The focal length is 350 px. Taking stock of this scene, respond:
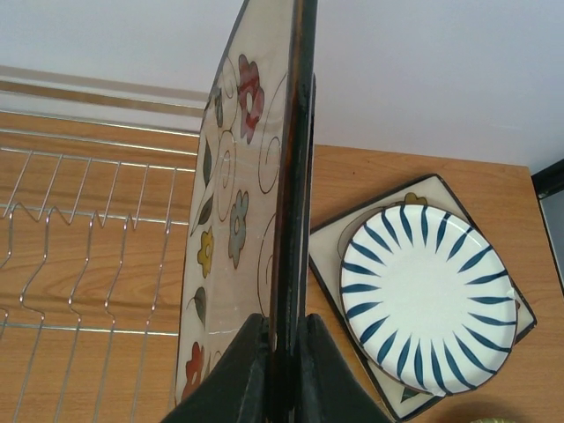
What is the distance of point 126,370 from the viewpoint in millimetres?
322

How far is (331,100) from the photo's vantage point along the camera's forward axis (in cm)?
36.9

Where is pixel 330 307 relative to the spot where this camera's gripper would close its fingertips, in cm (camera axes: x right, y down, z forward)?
(5.2, 7.4, 27.8)

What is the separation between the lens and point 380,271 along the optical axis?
14.94 inches

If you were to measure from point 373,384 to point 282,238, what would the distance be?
0.325 meters

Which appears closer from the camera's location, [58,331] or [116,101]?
[58,331]

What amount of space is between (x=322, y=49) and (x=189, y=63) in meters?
0.124

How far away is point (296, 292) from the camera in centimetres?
7.8

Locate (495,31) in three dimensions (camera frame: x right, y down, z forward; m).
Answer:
(0.176, -0.147, 0.280)

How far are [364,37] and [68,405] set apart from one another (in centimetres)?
41.3

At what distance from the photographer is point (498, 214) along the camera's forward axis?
0.454 m

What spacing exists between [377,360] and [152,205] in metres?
0.288

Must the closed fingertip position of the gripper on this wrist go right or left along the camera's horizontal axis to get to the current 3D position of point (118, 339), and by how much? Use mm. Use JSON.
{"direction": "left", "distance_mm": 159}

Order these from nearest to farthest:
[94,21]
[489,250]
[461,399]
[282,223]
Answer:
[282,223] < [94,21] < [461,399] < [489,250]

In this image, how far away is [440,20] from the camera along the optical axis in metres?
0.272

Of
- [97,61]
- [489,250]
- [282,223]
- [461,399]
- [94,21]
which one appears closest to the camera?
[282,223]

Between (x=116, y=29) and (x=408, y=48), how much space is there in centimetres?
24.9

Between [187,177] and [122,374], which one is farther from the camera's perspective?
[187,177]

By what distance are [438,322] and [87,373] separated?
0.354 meters

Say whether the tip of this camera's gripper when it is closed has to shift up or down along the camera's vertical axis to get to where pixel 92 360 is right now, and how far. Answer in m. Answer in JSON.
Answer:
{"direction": "down", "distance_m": 0.109}

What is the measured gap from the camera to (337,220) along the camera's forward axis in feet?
1.300

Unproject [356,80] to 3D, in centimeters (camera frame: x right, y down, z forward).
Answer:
(7.4, -12.7, 33.8)

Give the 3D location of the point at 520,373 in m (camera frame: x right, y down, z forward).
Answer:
(0.268, 0.183, 0.382)

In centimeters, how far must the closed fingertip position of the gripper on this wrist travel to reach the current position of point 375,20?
26.6

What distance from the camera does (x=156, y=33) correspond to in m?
0.288

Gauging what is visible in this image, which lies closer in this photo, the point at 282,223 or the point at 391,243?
the point at 282,223

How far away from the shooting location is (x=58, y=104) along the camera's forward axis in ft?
1.251
